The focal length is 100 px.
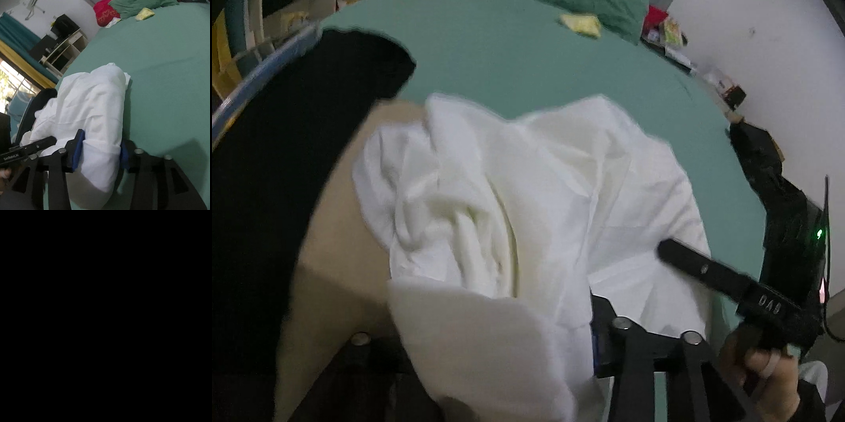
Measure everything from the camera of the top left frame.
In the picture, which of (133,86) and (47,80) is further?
(47,80)

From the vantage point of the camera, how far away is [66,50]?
1465 millimetres

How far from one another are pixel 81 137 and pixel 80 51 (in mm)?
1849

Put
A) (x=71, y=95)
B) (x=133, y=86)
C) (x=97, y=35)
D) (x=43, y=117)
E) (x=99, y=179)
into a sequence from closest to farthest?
1. (x=99, y=179)
2. (x=71, y=95)
3. (x=133, y=86)
4. (x=43, y=117)
5. (x=97, y=35)

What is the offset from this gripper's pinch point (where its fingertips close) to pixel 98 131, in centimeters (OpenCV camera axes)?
(-0.1, -1.7, -4.6)

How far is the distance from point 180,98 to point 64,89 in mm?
155

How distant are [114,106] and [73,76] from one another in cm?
9.8

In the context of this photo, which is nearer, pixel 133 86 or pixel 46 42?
pixel 133 86

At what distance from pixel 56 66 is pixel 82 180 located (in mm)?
1729

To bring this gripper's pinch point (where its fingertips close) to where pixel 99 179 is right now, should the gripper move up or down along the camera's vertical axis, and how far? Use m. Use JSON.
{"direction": "down", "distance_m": 0.021}

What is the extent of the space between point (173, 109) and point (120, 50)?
0.232 m

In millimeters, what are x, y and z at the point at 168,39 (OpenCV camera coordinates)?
(140, -144, 148)

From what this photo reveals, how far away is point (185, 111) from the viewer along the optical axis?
3.00 inches

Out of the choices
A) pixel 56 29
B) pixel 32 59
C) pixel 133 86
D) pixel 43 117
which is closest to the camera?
pixel 133 86

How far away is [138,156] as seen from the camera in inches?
2.59

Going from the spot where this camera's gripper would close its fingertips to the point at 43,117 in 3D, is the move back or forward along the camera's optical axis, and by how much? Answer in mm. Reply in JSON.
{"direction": "forward", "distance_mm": 37}

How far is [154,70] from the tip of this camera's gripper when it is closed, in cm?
12.2

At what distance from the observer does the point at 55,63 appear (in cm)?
141.4

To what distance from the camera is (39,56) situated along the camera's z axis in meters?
1.187

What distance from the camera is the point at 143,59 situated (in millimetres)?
164

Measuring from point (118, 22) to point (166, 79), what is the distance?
983 millimetres

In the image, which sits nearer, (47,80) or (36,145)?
(36,145)

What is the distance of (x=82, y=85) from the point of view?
119mm

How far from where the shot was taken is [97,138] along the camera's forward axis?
3.16 inches

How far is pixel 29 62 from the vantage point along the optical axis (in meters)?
1.024

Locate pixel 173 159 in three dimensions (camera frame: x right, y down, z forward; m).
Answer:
(0.061, 0.047, 0.063)

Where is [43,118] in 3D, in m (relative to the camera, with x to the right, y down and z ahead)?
(-0.116, 0.026, 0.163)
